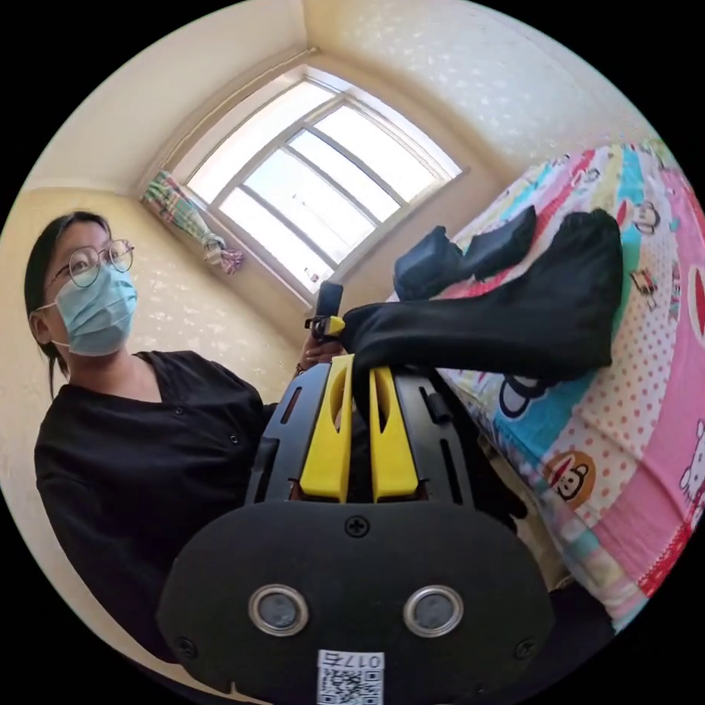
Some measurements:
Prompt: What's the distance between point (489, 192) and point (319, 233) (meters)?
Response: 1.547 m.

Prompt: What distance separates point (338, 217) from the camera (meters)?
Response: 1.668 m.

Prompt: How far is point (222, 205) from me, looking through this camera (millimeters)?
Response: 1554 mm.

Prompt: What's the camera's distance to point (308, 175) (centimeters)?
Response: 153.4 cm.

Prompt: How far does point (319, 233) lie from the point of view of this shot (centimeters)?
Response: 170.3 cm.

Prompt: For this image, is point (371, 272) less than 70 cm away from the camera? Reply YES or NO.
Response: NO.

